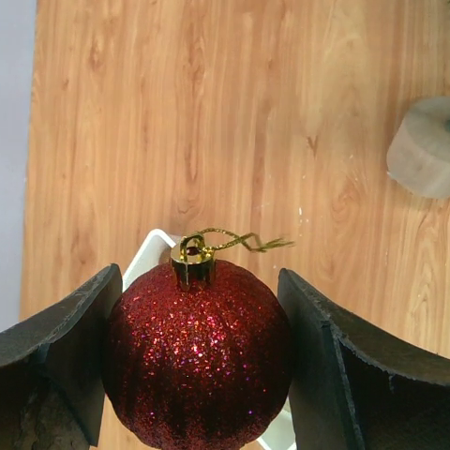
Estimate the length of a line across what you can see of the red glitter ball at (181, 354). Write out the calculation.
True size ≈ 5.1 cm
Edge pixels: (103, 354), (293, 354)
Size in pixels = 293 - 103 = 190 px
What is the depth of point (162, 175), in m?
0.554
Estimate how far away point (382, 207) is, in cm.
41.2
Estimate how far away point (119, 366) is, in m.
0.103
